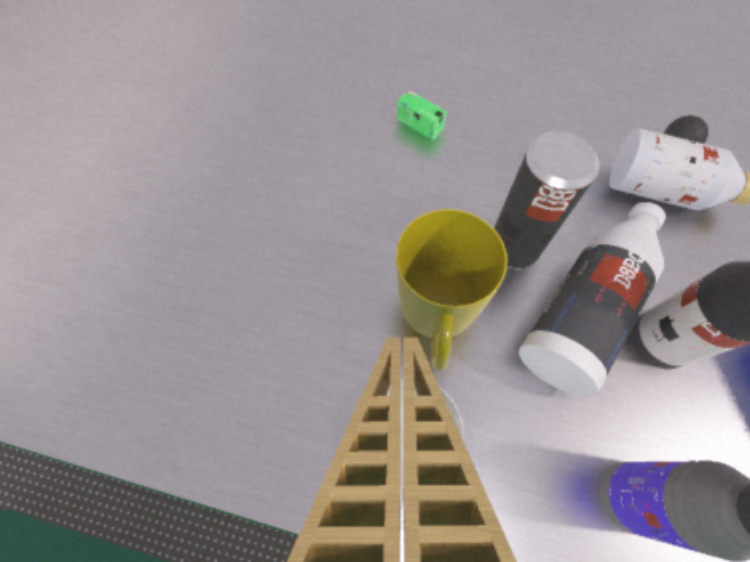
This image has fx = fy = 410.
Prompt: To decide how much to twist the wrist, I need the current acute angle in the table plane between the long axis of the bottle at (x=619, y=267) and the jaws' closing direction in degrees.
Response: 53 degrees

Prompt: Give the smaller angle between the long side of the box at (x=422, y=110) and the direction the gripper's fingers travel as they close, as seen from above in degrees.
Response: 37 degrees

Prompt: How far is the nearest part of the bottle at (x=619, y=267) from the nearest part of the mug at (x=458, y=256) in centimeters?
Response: 4.3 centimeters

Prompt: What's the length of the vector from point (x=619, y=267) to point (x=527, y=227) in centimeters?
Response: 8.2 centimeters

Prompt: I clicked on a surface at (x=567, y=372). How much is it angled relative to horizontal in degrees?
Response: 90 degrees

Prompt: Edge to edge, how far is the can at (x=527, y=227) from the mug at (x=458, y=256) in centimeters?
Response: 3.3 centimeters

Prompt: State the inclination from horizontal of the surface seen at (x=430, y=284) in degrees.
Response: 0 degrees

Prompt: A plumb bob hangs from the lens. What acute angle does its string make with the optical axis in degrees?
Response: 25 degrees

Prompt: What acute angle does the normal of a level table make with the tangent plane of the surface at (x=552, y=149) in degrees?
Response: 90 degrees

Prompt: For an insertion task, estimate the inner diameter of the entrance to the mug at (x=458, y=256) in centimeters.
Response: 8.0 centimeters

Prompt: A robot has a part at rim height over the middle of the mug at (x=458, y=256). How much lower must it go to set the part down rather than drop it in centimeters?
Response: 9.0 centimeters

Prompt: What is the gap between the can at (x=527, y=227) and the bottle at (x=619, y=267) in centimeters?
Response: 2.9 centimeters

